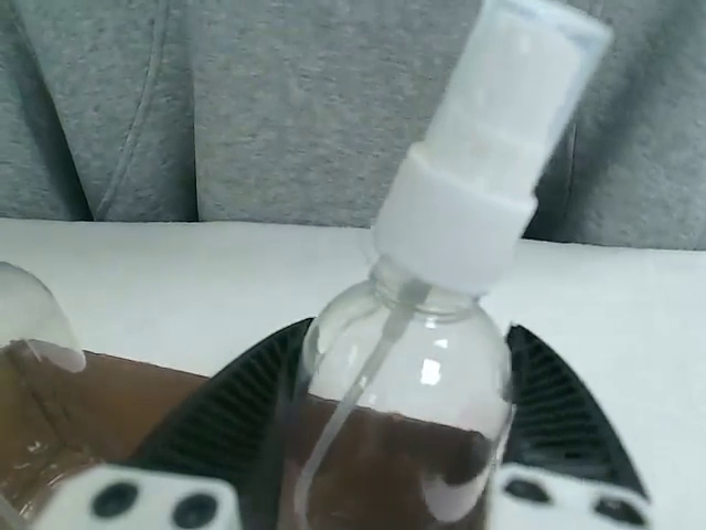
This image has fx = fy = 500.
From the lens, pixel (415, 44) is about 26.6 cm away.
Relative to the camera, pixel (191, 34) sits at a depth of 27.9 cm.
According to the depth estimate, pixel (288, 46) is 27.5 cm from the camera.
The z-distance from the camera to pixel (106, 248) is 34.0 cm.
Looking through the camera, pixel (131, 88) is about 31.1 cm away.
